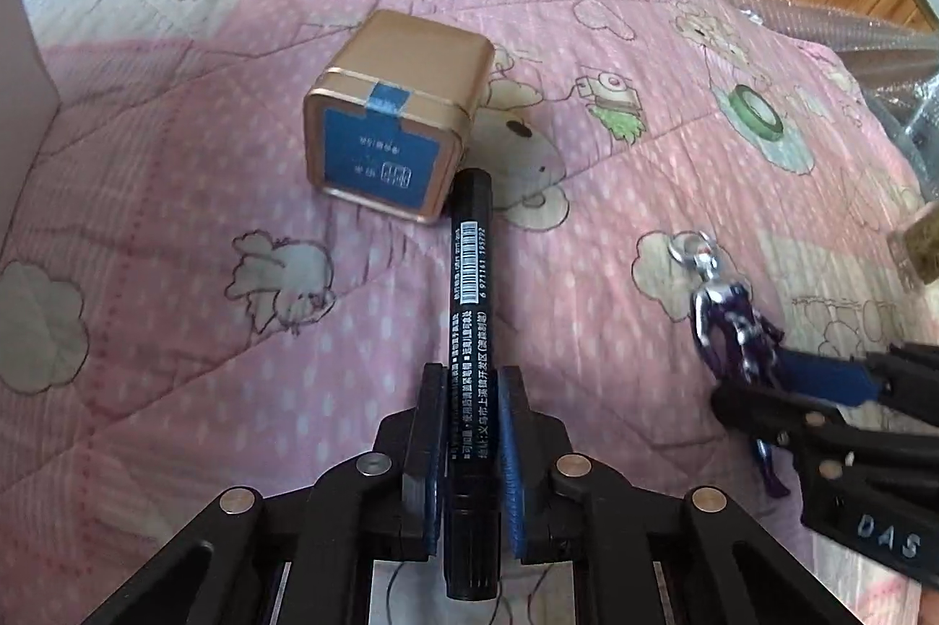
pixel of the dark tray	No dark tray visible.
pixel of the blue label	(398,114)
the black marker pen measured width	1.3 cm.
